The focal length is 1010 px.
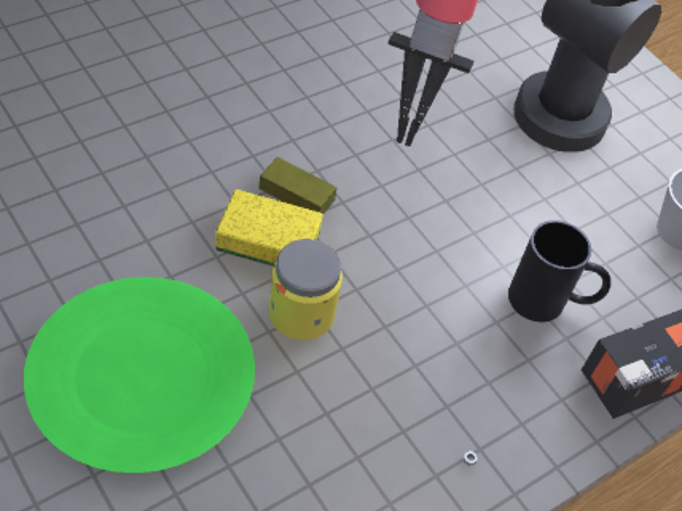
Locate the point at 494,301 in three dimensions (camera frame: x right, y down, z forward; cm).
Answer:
(18.1, 5.4, 118.0)

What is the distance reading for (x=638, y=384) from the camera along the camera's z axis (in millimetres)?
1053

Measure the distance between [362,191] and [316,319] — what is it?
238 millimetres

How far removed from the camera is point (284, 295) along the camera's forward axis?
3.466ft

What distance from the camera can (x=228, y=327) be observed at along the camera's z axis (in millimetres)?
1101

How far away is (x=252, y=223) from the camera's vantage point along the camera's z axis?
3.818ft

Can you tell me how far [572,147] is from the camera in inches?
52.43

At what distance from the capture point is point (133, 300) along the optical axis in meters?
1.111

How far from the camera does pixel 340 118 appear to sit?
1.332 metres

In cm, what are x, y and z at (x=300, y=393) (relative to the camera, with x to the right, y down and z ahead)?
(-4.3, 14.8, 107.6)

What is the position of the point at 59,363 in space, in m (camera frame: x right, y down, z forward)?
(-0.292, 0.112, 1.055)

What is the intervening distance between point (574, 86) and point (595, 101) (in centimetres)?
5.1

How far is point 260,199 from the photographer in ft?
3.894

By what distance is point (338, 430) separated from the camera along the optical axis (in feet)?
3.462
